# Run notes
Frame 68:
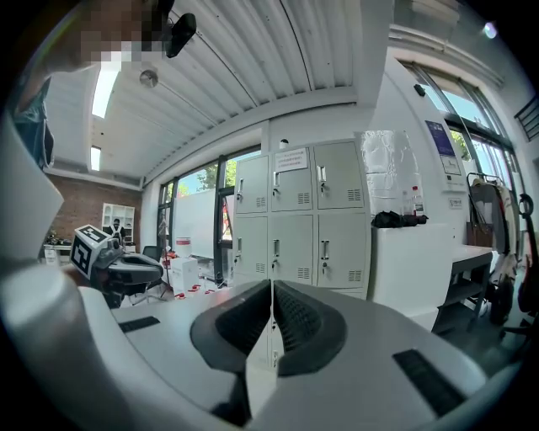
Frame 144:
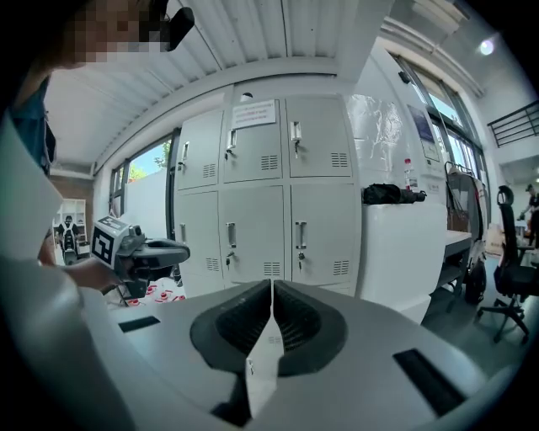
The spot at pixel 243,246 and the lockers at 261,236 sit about 94 mm from each other.
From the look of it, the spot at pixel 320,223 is 498 mm from the camera.
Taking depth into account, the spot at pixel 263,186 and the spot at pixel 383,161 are 650 mm apart.
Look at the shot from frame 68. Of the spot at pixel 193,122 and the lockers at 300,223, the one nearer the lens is the lockers at 300,223.
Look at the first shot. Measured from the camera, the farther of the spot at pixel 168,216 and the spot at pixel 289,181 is the spot at pixel 168,216.
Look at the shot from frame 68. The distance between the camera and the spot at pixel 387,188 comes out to 645 mm.
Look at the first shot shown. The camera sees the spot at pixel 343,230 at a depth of 669 mm.
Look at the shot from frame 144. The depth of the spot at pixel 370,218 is 478 mm.
